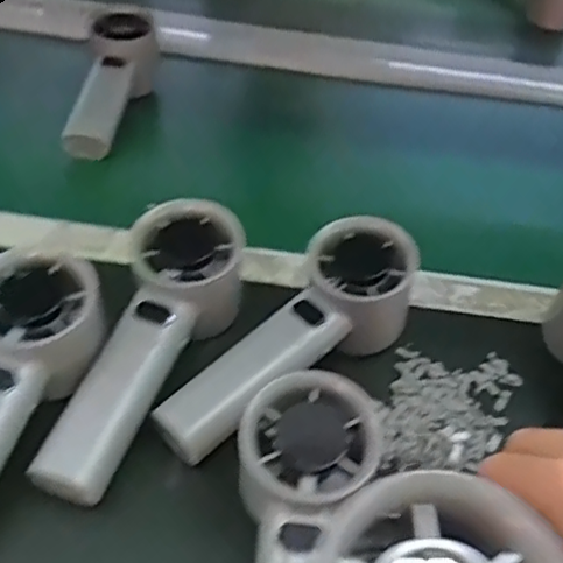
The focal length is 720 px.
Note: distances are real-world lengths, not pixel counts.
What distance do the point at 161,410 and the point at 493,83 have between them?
59.0 centimetres

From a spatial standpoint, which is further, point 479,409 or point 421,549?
point 479,409

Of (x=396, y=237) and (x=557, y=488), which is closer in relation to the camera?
(x=557, y=488)

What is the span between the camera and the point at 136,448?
1.106 feet

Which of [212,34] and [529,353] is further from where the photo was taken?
[212,34]

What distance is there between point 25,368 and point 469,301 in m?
0.268

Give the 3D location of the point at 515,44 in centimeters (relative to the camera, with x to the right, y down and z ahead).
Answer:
(30.3, -30.5, 92.7)

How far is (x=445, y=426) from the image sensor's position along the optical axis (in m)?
0.367

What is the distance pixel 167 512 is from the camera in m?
0.332

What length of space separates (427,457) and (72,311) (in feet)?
0.611

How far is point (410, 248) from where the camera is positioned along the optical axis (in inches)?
15.02

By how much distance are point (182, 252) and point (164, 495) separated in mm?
141

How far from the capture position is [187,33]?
31.58 inches

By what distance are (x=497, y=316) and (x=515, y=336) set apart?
0.019 m

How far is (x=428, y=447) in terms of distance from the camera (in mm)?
354

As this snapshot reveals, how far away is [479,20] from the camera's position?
0.947 metres

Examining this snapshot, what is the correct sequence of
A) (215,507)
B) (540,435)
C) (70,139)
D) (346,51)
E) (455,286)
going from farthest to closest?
1. (346,51)
2. (70,139)
3. (455,286)
4. (215,507)
5. (540,435)

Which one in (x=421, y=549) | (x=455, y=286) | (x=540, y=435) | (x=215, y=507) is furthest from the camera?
(x=455, y=286)

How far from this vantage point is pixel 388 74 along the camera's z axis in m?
0.803

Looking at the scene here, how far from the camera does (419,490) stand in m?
0.160

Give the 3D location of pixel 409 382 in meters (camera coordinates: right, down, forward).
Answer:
(0.070, 0.055, 0.386)

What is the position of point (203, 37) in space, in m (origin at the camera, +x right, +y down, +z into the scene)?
(-0.086, -0.268, 0.805)

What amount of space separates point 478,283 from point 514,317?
0.109 ft
